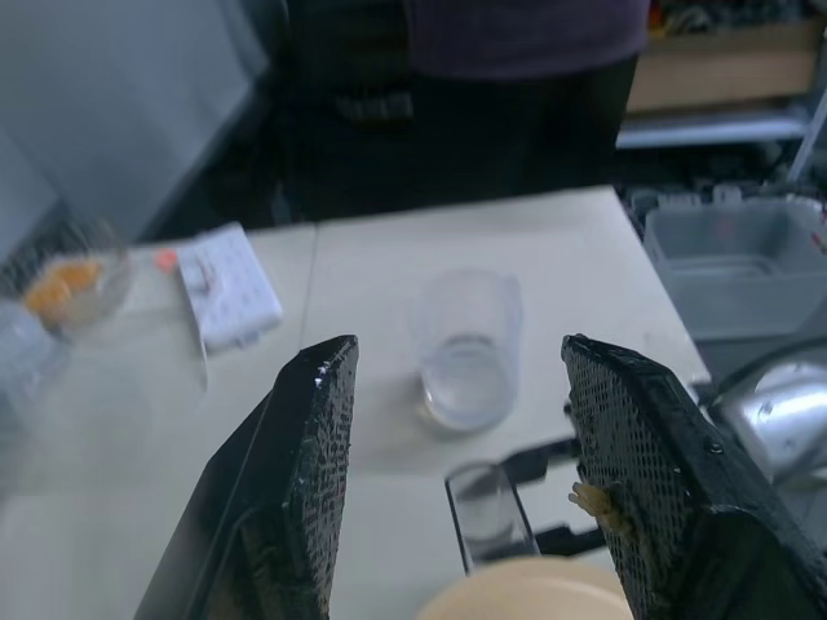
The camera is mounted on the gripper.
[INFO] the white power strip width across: 8.7 cm.
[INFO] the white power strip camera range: 58.1 cm.
